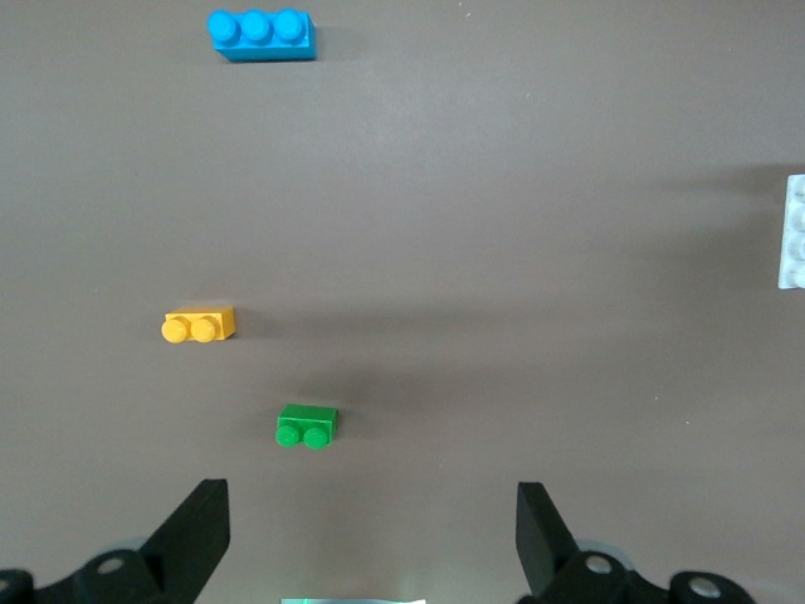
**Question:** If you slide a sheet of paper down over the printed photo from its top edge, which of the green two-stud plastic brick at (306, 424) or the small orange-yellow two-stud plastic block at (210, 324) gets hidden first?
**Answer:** The small orange-yellow two-stud plastic block

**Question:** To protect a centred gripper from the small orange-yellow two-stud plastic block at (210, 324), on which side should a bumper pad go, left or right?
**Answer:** Left

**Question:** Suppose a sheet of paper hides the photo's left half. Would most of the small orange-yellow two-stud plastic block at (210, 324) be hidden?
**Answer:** Yes

